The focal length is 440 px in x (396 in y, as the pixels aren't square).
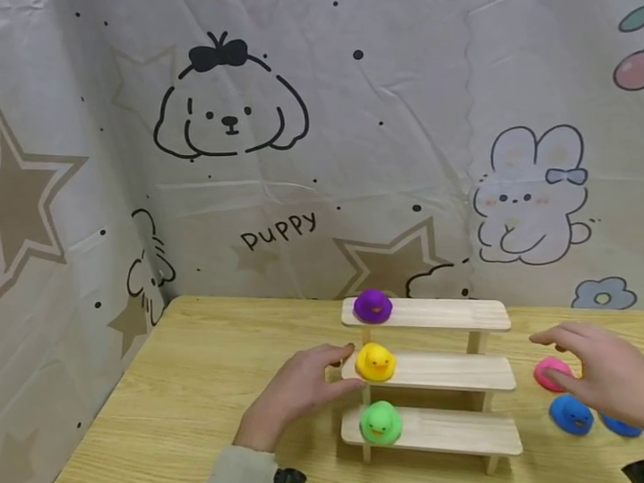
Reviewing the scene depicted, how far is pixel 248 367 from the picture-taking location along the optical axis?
703 millimetres

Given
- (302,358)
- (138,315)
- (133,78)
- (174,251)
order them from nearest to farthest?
1. (302,358)
2. (133,78)
3. (138,315)
4. (174,251)

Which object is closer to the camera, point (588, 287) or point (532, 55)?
point (532, 55)

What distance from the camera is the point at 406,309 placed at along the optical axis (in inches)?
22.54

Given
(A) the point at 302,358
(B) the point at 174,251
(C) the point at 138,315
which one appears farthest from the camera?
(B) the point at 174,251

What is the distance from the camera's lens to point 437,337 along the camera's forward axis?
71.2cm

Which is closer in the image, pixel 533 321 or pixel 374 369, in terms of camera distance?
pixel 374 369

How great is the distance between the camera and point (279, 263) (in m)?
0.79

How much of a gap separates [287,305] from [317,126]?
0.38 metres

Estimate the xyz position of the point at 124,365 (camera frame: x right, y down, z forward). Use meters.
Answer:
(-0.319, 0.221, 0.703)

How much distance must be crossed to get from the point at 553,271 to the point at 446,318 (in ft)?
0.96

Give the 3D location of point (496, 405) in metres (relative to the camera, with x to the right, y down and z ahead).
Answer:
(0.235, 0.245, 0.626)

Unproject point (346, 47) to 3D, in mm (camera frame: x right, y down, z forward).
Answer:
(32, -285, 570)

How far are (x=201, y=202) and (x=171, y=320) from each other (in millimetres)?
255

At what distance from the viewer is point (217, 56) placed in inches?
22.96

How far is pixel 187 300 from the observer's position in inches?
33.64

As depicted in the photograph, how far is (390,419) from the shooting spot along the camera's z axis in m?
0.51

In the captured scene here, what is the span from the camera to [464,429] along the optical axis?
539mm

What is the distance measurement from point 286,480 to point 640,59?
64.9 cm

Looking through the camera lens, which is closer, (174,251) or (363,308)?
(363,308)

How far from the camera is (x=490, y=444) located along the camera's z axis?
1.700ft

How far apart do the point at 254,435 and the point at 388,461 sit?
194mm

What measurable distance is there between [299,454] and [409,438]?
14.5 cm
